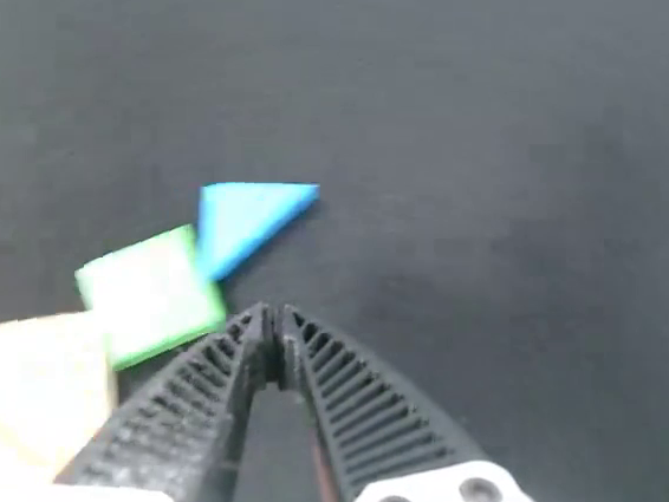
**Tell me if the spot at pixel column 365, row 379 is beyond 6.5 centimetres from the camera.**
yes

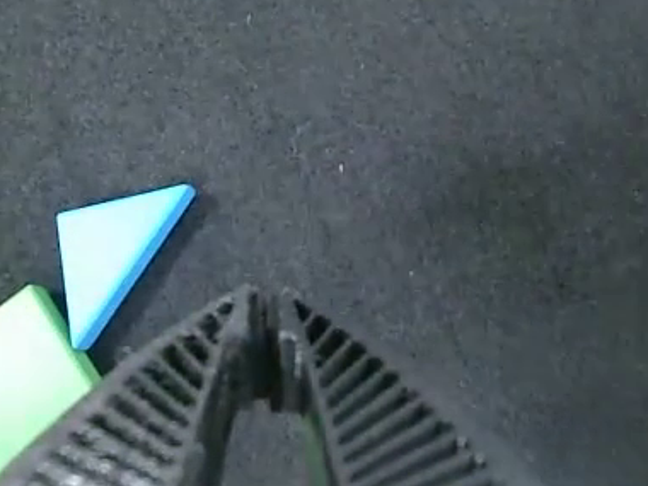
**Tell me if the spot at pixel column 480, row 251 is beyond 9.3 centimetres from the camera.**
yes

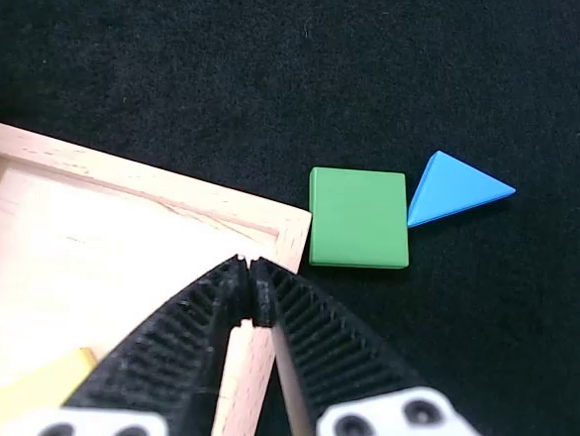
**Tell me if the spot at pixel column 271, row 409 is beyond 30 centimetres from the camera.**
no

